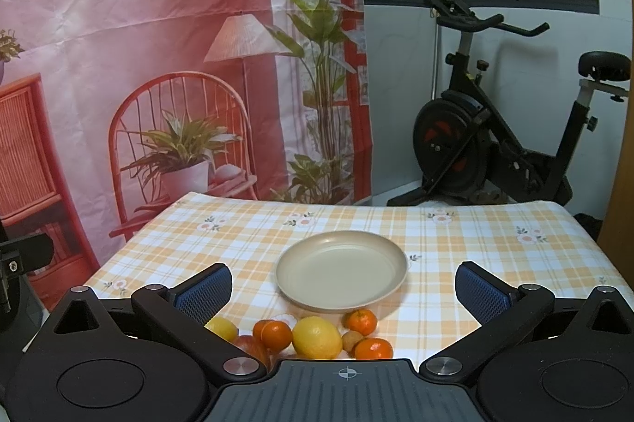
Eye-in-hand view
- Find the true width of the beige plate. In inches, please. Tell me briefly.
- Looks like 8 inches.
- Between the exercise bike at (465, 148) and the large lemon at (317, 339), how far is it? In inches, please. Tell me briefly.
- Just about 51 inches.
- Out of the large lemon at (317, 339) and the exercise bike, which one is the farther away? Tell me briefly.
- The exercise bike, it's more distant.
